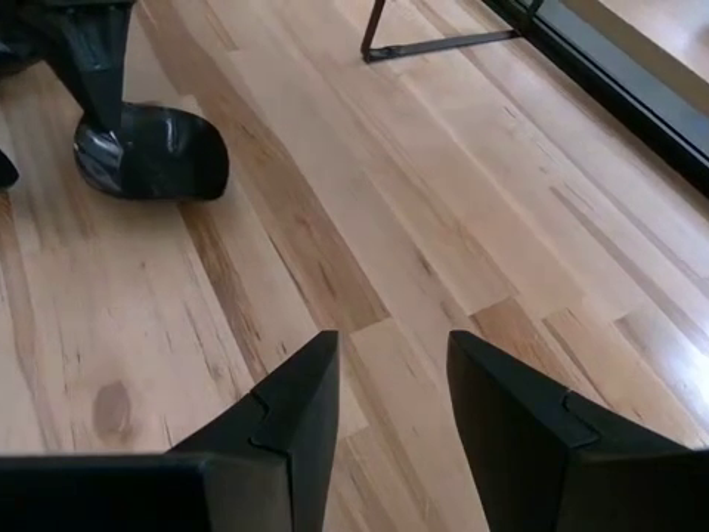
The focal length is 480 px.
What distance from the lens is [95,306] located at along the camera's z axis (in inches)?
9.98

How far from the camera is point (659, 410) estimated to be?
0.910 feet

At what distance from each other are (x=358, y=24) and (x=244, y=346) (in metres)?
0.36

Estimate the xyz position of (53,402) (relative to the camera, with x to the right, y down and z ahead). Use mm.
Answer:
(-141, 64, 221)

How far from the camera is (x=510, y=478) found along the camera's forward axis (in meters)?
0.07

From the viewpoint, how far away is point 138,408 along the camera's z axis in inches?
8.93

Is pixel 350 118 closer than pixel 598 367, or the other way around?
pixel 598 367

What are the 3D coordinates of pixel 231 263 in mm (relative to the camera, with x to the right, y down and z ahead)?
(-73, -1, 284)

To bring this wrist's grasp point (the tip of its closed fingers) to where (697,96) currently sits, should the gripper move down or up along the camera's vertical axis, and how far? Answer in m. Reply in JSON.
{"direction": "up", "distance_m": 0.095}

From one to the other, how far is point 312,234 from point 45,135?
0.19 m

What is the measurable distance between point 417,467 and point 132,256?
195 millimetres

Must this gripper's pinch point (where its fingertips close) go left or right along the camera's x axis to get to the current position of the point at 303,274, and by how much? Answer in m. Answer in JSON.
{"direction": "left", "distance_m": 0.041}

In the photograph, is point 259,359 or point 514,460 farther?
point 259,359

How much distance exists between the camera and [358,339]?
0.886 feet

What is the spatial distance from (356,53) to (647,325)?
1.079 ft

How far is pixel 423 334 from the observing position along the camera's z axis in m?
0.28

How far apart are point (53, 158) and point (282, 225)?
0.15 m

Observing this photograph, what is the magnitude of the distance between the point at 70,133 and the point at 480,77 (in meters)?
0.35

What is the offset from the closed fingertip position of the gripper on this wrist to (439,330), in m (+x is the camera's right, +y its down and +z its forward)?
(0.040, 0.019, 0.174)

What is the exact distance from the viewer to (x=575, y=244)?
0.34m

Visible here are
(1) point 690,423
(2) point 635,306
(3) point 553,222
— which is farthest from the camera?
(3) point 553,222

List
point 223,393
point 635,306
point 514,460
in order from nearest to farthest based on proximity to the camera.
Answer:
point 514,460 → point 223,393 → point 635,306

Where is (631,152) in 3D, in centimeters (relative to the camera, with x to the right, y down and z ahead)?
(24.8, -10.1, 42.6)

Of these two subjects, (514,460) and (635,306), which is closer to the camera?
(514,460)

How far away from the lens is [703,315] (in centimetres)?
32.7

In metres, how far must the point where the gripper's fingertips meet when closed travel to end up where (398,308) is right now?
0.18

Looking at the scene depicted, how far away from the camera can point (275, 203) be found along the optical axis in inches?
12.50
